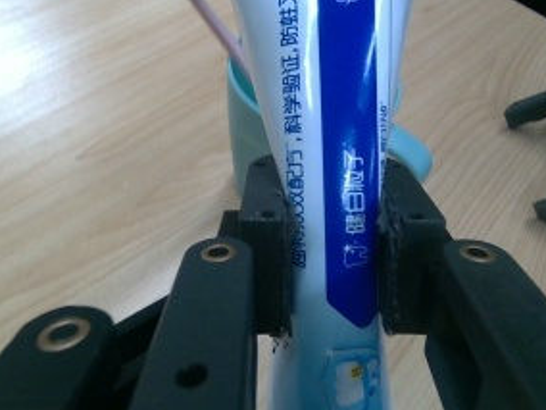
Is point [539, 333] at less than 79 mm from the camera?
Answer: yes
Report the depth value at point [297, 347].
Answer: 8.8 cm
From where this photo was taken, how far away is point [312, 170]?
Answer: 8.4 cm
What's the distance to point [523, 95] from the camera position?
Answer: 37.2 cm
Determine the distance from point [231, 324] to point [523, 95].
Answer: 41.1 cm
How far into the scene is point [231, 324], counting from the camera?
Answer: 5.9 cm
